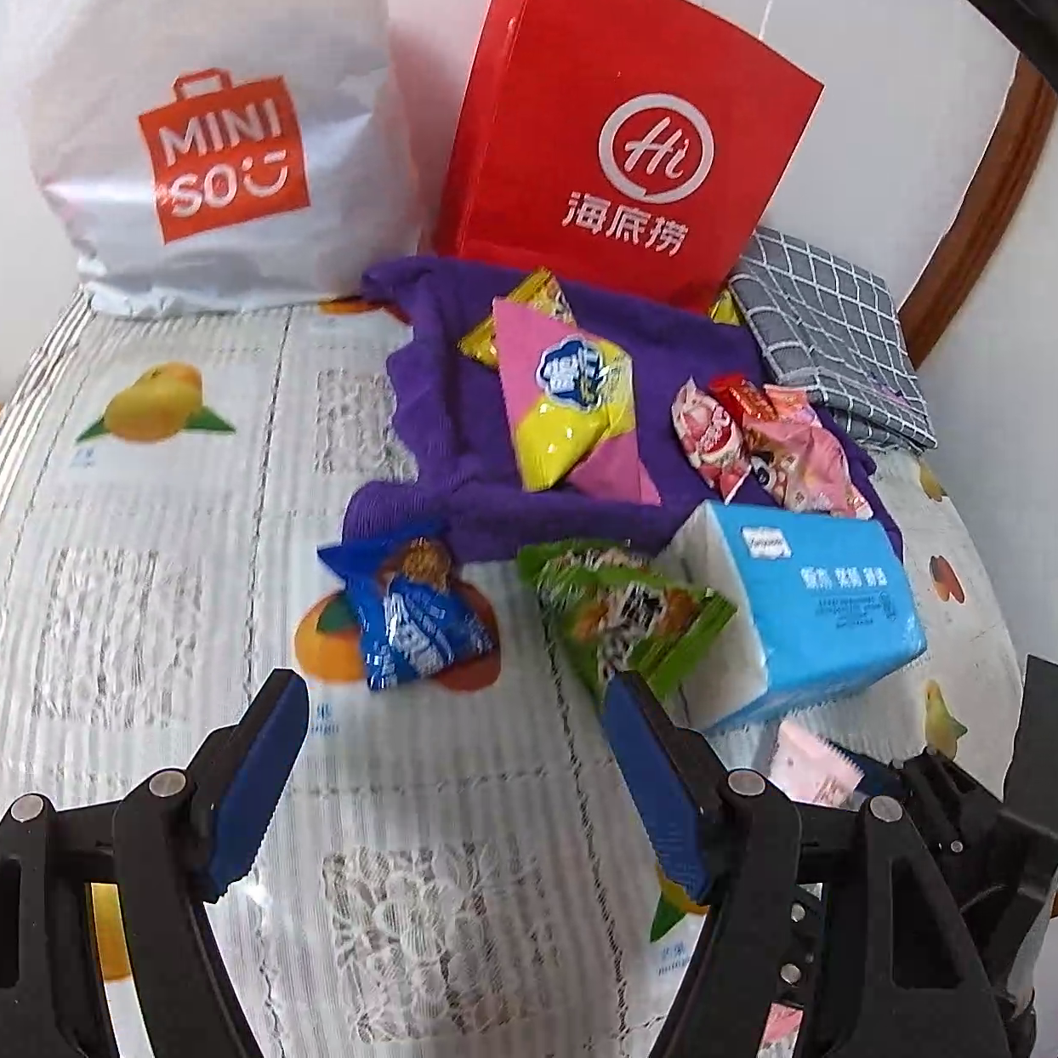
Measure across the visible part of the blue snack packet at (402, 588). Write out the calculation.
True span ~ 5.8 cm
Opposite edges: (383, 537), (435, 673)
Span in pixels = sqrt((435 - 383)**2 + (673 - 537)**2) = 146 px
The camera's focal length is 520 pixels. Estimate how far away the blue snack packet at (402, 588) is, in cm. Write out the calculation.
Depth = focal length * true span / span in pixels = 520 * 5.8 / 146 = 20.7 cm
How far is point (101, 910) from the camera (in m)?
0.12
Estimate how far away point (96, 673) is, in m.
0.17
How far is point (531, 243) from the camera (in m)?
0.32
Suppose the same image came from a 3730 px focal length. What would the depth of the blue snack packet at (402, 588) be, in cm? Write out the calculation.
Depth = focal length * true span / span in pixels = 3730 * 5.8 / 146 = 148.2 cm
